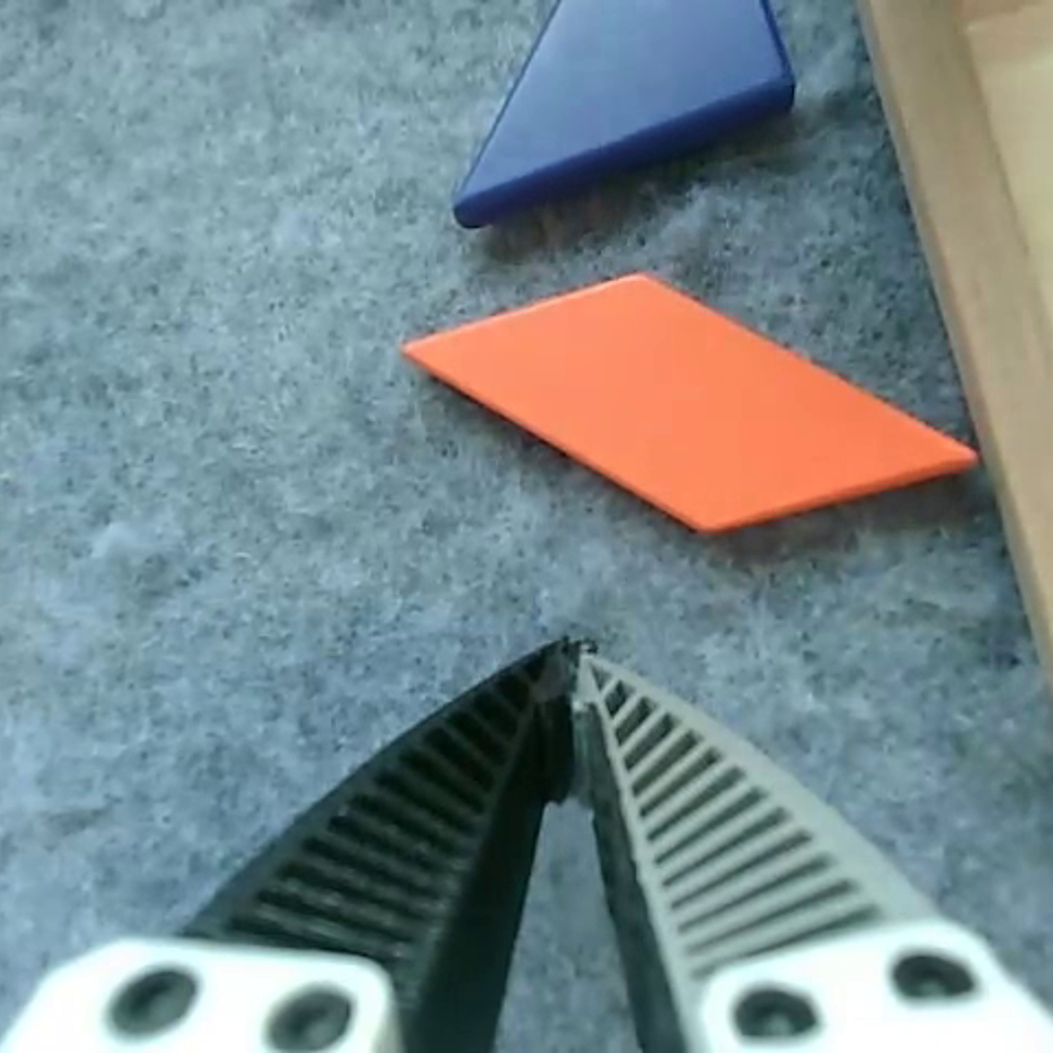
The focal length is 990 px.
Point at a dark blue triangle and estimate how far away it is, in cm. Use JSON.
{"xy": [628, 82], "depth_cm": 12.8}
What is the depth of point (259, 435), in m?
0.14
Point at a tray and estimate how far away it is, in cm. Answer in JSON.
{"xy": [1051, 121], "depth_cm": 12.5}
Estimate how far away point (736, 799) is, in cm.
9.6
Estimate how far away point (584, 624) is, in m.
0.13
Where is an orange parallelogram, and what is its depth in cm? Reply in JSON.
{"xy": [628, 374], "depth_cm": 12.5}
